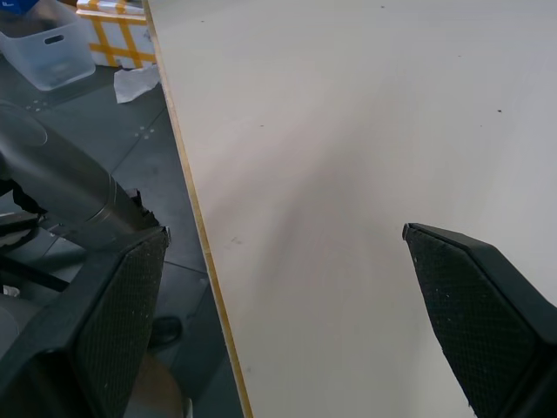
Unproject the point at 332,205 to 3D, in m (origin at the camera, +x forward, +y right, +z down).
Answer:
(0.162, 0.028, 0.000)

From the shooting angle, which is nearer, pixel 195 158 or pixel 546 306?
pixel 546 306

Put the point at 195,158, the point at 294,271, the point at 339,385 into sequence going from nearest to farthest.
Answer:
the point at 339,385
the point at 294,271
the point at 195,158

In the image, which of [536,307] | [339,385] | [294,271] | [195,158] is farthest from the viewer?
[195,158]

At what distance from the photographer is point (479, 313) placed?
69 mm

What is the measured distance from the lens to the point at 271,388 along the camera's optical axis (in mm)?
114

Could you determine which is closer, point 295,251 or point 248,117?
point 295,251

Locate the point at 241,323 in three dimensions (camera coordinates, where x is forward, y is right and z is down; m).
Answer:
(0.128, -0.012, 0.044)

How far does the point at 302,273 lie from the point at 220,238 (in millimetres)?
38

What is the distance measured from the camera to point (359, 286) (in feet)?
0.45

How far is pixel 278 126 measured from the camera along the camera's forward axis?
7.72 inches

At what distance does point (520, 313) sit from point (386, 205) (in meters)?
0.10

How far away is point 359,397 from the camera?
10.9 cm

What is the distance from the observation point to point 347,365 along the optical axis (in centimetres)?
11.7

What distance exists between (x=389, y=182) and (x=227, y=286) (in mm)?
95

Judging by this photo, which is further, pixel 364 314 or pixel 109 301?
pixel 364 314

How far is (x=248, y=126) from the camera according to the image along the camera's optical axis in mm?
195

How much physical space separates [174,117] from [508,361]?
18.9 cm

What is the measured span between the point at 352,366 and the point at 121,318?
0.264ft

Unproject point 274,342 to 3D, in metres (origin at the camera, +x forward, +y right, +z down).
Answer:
(0.124, 0.000, 0.049)

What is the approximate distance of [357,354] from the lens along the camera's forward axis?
0.12 metres

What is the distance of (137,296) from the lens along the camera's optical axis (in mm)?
79
